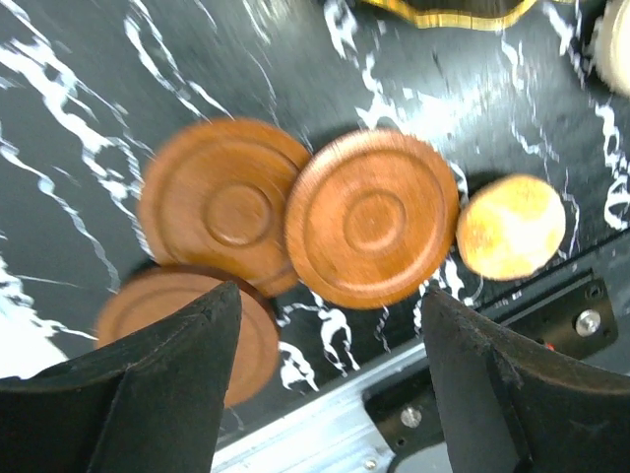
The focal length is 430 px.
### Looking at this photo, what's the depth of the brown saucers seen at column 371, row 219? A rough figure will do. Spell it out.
twenty-six centimetres

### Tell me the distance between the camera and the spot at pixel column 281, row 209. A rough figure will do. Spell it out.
twenty-five centimetres

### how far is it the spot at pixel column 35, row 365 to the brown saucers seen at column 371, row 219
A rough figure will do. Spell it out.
twenty-four centimetres

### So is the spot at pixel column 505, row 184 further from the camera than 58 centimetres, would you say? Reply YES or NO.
NO

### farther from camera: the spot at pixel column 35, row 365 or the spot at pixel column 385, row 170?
the spot at pixel column 35, row 365

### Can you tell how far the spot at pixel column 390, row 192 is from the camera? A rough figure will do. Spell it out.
twenty-five centimetres

